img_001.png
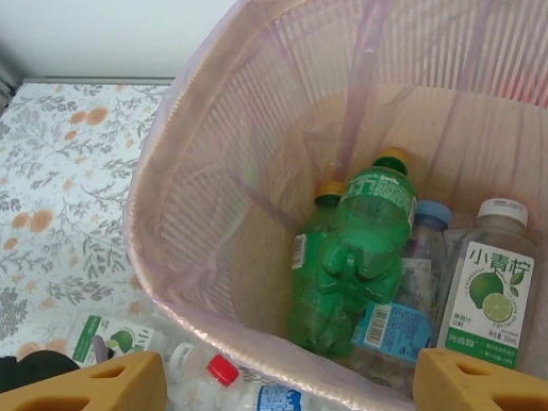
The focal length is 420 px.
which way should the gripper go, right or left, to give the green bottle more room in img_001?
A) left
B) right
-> A)
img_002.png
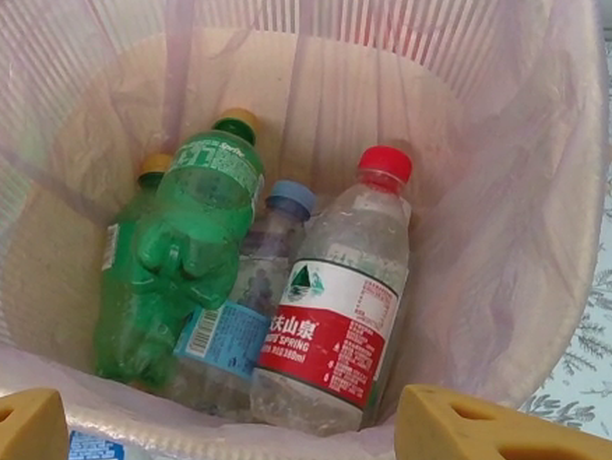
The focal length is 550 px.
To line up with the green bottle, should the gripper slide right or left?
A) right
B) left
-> B)
